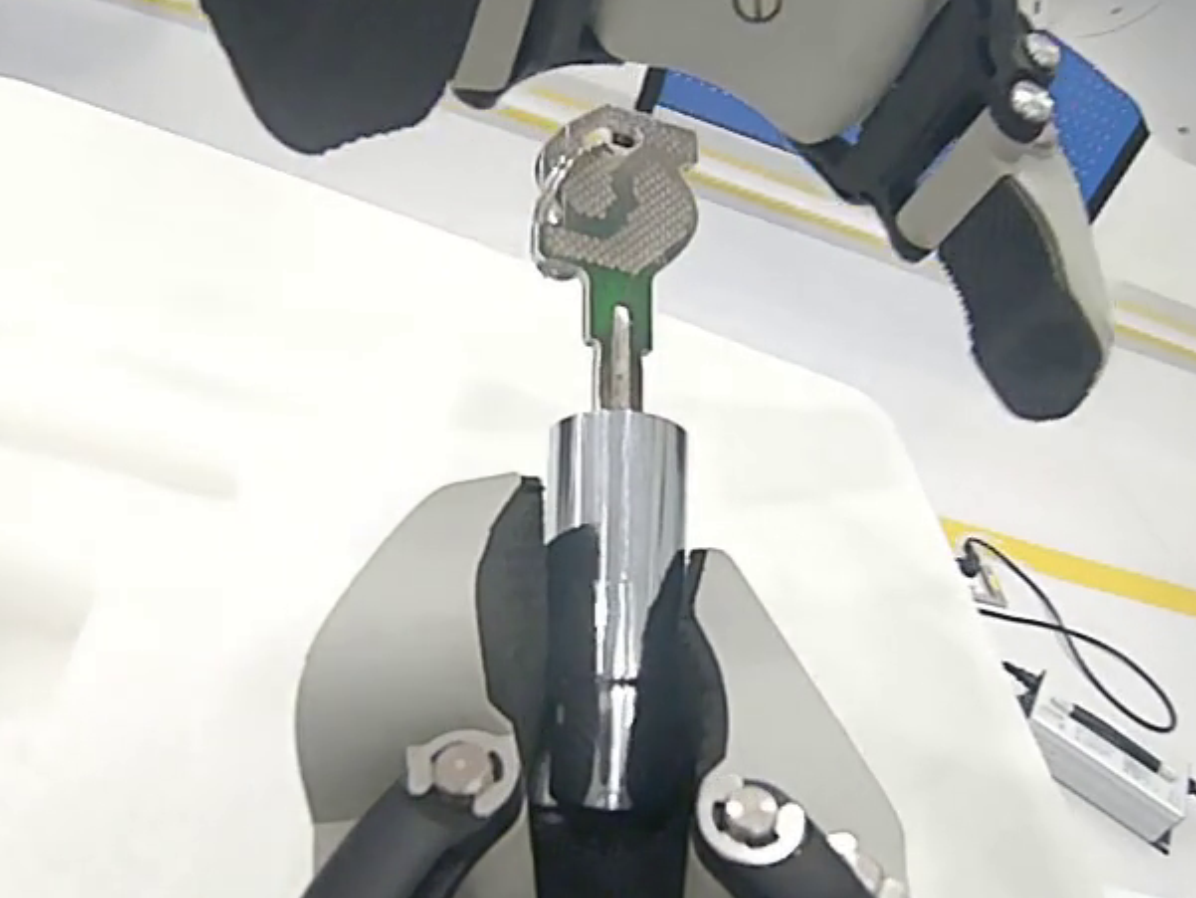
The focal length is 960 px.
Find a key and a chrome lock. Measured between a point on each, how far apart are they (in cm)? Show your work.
Key: at (613, 206), depth ≈ 13.3 cm
Chrome lock: at (613, 679), depth ≈ 11.4 cm
Offset across the image ≈ 6.4 cm
Depth offset = 13.3 − 11.4 = 1.9 cm
Distance = √(offset across the image² + depth offset²) = √(6.4² + 1.9²) = 6.7 cm
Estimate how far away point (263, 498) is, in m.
0.304
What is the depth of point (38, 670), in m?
0.234
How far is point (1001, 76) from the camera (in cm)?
15.1
